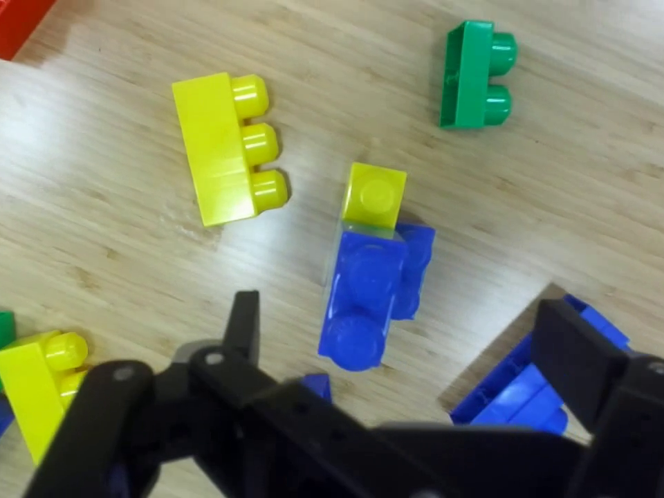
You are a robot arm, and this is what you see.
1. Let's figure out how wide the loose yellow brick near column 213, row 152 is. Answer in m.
0.061 meters
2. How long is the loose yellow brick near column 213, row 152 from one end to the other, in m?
0.094 meters
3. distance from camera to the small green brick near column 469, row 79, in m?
0.314 meters
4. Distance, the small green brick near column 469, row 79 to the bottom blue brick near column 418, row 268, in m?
0.121 meters
